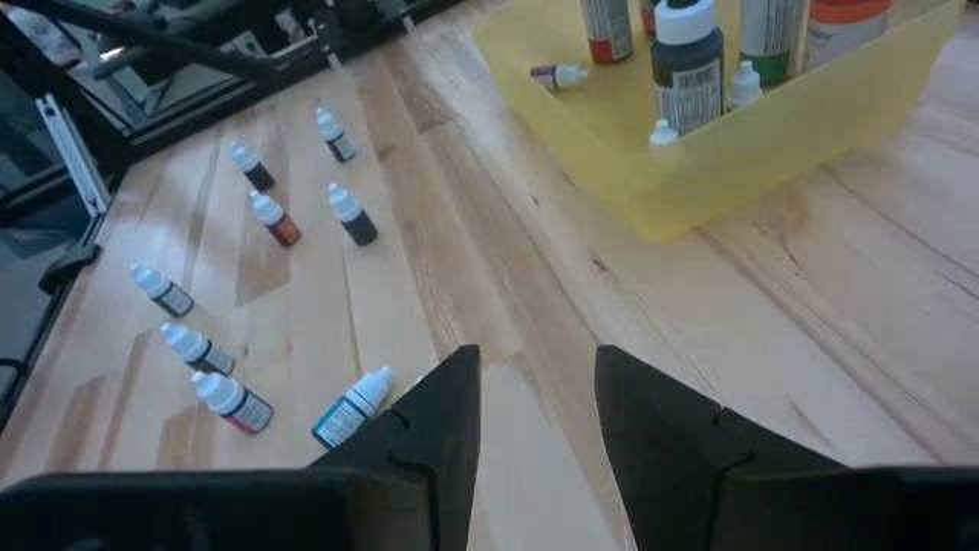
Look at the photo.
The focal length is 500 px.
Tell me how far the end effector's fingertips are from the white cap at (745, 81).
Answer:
approx 24.3 centimeters
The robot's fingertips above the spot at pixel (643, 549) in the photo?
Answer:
Yes.
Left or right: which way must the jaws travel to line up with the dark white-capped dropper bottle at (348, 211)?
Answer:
Left, no doubt.
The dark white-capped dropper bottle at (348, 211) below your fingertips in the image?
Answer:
No.
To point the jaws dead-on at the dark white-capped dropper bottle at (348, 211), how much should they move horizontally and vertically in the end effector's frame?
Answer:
The gripper should go 11.0 centimeters left and 2.1 centimeters down.
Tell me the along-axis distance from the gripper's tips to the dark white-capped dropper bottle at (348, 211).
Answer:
Around 23.8 centimeters forward.
